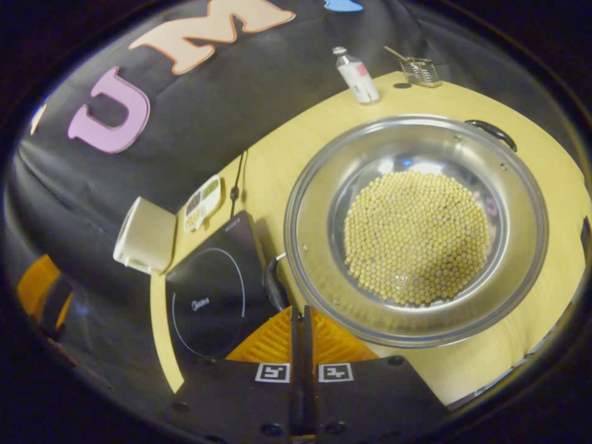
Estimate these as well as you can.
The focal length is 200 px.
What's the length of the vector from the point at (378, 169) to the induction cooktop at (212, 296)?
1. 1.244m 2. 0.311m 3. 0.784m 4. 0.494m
2
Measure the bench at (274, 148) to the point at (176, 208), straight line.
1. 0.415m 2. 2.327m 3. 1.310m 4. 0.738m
1
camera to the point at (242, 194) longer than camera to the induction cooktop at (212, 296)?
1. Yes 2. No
1
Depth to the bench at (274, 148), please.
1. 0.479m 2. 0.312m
1
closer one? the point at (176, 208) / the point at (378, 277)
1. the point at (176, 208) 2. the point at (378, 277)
2
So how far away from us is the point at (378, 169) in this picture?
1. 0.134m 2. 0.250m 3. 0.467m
2
